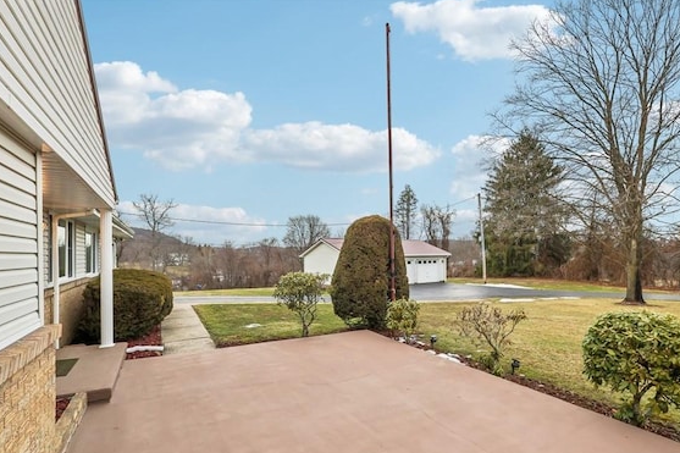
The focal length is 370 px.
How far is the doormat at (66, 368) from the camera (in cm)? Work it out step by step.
Endpoints: (55, 361), (77, 361)
Physical span ≈ 29.0 cm
Span in the image = 77 - 55 = 22 px
Distance from the camera = focal length · physical span / span in the image = 370 · 29.0 / 22 = 487.7 cm
